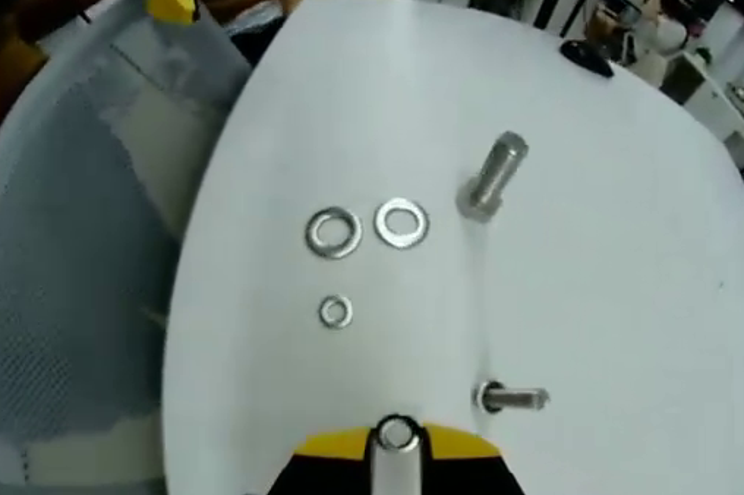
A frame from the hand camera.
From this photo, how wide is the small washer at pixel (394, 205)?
35 mm
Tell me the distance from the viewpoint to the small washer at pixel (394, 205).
203 mm
